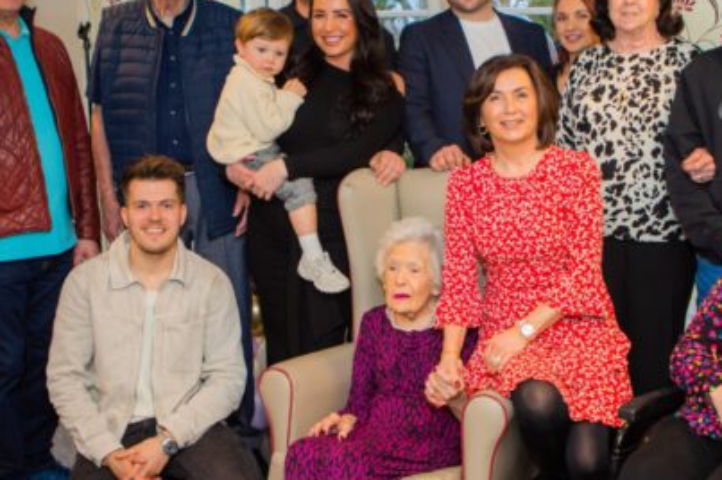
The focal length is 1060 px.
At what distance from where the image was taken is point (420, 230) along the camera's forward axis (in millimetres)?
2722

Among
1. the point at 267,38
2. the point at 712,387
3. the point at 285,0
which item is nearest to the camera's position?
the point at 712,387

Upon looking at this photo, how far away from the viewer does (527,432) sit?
2514 mm

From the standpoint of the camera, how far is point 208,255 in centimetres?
350

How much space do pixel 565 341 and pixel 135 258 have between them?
1.22 metres

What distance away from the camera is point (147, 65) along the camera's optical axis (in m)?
3.46

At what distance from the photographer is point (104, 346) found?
297cm

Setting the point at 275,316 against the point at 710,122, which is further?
the point at 275,316

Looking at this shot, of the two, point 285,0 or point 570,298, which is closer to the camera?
point 570,298

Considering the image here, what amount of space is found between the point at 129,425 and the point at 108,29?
1352 mm

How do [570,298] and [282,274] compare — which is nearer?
[570,298]

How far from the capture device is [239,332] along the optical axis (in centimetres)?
302

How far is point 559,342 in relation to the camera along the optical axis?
2594 mm

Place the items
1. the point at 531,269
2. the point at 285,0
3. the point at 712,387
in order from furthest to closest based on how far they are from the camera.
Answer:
the point at 285,0 → the point at 531,269 → the point at 712,387

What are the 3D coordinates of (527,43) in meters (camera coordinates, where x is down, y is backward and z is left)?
(-0.61, -3.31, -0.52)

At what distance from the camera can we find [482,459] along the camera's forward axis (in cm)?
245

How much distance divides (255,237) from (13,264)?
0.72 m

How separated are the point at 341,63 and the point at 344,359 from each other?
941 mm

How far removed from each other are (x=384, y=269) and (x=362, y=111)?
0.68 meters

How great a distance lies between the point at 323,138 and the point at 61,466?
1.43 meters

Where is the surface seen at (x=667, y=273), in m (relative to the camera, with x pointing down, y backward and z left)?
(0.09, -2.83, -0.84)

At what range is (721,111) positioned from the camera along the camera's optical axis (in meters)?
2.62

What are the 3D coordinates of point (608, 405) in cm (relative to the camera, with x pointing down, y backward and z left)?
(40, -250, -60)
